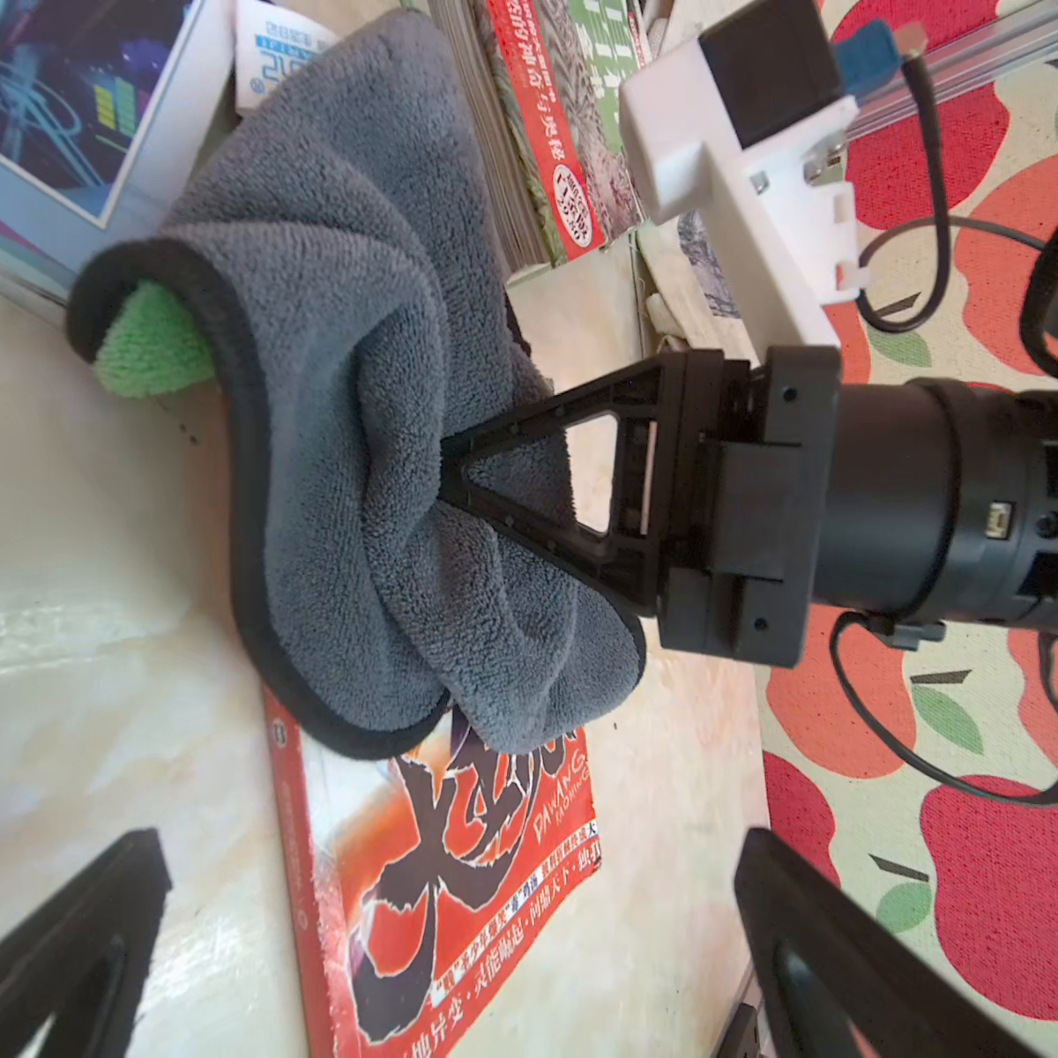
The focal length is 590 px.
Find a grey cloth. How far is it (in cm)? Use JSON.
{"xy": [323, 244], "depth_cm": 12.6}
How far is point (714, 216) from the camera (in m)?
0.148
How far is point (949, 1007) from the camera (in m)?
0.061
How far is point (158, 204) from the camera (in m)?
0.143
